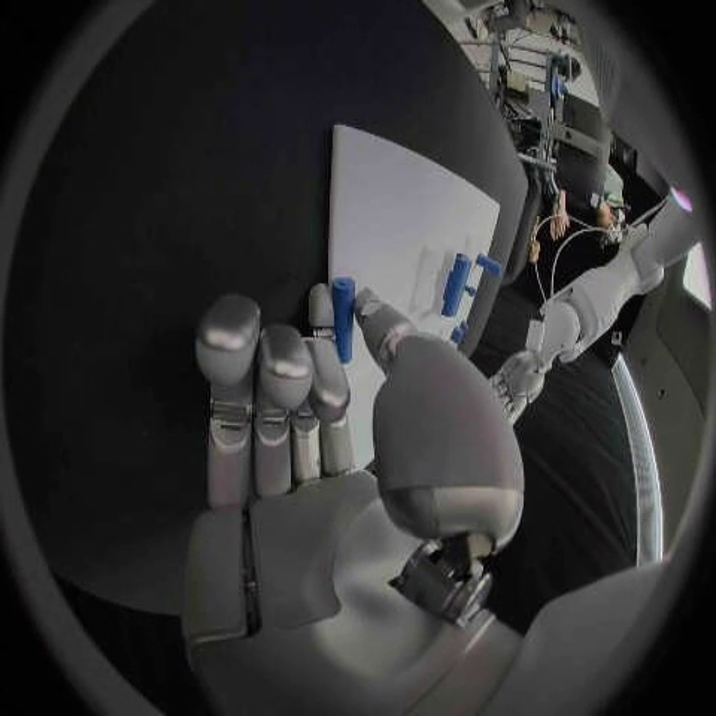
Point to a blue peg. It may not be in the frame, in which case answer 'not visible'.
(345, 316)
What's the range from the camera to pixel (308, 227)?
10.8cm
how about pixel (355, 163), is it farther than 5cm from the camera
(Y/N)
Y
